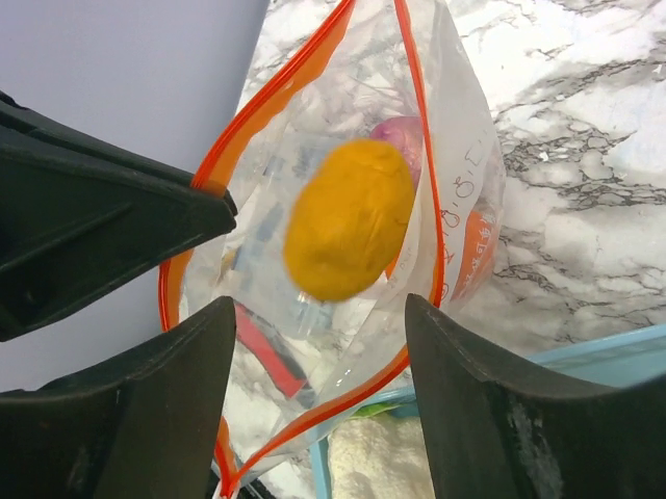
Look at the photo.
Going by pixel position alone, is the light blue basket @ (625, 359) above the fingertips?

no

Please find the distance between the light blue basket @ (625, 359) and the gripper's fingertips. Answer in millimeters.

222 millimetres

